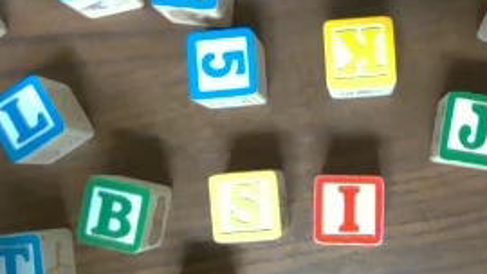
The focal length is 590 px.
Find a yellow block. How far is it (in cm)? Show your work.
Location: (246, 191)
Endpoints: (212, 208), (282, 205)
Size in pixels = sqrt((282 - 212)^2 + (208 - 205)^2) = 70 px
True size: about 3.1 cm
Distance from the camera = focal length * true size / size in pixels = 590 * 3.1 / 70 = 26.1 cm
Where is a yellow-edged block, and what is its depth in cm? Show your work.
Location: (358, 38)
Endpoints: (358, 19), (363, 97)
Size in pixels = sqrt((363 - 358)^2 + (97 - 19)^2) = 78 px
True size: about 3.3 cm
Distance from the camera = focal length * true size / size in pixels = 590 * 3.3 / 78 = 25.0 cm
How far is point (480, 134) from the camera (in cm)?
25.0
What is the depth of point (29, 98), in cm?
26.3
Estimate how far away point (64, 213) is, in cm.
29.3
